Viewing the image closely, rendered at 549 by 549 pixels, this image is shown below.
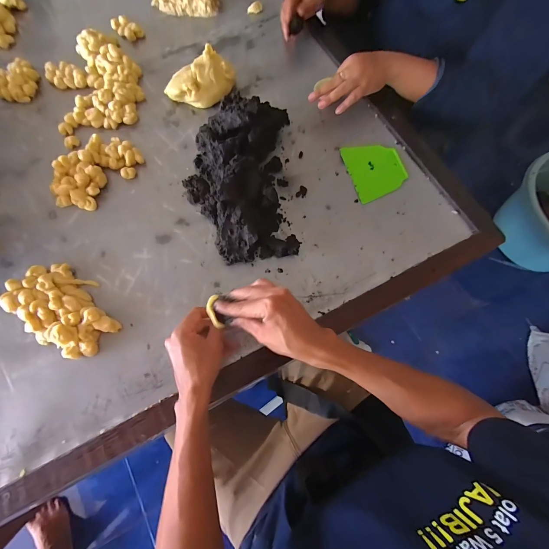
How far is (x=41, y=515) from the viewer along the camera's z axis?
912 mm

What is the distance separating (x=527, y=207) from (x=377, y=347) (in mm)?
772

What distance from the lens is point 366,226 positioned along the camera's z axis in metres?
0.502

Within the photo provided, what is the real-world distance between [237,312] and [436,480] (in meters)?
0.268

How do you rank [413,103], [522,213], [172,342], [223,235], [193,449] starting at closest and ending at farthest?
1. [193,449]
2. [172,342]
3. [223,235]
4. [413,103]
5. [522,213]

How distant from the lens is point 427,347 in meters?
1.106

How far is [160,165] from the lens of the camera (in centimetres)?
53.0

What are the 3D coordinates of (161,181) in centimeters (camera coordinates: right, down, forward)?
(-21.1, -17.4, 51.8)

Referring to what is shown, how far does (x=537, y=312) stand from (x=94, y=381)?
5.457 feet

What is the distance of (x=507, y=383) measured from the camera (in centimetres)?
102.1

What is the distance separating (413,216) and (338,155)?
0.187 metres

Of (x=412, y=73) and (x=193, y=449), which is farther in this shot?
(x=412, y=73)

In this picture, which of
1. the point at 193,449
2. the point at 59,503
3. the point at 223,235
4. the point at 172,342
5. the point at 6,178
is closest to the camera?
the point at 193,449

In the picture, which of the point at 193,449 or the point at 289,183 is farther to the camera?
the point at 289,183

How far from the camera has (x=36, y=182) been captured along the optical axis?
20.28 inches

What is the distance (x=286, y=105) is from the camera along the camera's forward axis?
0.579 meters

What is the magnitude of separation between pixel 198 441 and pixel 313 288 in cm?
27.1

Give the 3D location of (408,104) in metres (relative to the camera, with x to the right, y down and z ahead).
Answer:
(0.286, -0.363, 0.590)

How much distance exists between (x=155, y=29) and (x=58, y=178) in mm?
451

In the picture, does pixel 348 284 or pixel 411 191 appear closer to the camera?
pixel 348 284

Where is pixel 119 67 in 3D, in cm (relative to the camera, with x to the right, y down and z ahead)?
(-31.5, -42.0, 56.1)

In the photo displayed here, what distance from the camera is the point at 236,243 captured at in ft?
1.476

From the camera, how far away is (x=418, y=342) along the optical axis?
1112mm
